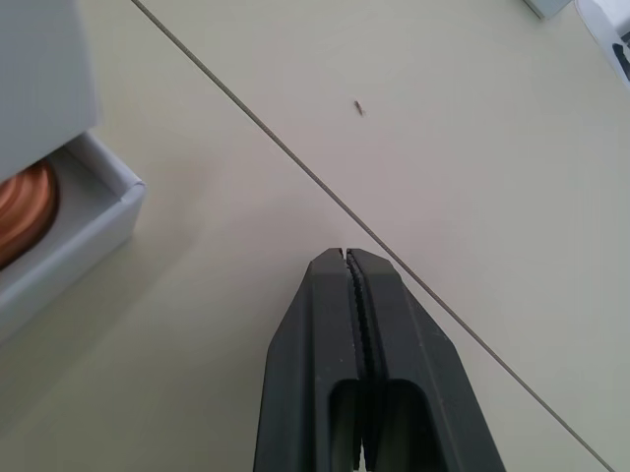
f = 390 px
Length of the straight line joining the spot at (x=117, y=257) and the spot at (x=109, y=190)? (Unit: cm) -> 1.9cm.
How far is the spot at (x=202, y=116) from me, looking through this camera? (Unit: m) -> 0.116m.
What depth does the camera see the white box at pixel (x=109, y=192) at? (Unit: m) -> 0.082m.
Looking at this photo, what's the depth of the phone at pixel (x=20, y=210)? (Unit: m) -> 0.073m.
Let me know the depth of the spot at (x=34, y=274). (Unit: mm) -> 71mm.
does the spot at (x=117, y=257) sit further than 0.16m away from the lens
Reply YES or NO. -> NO.
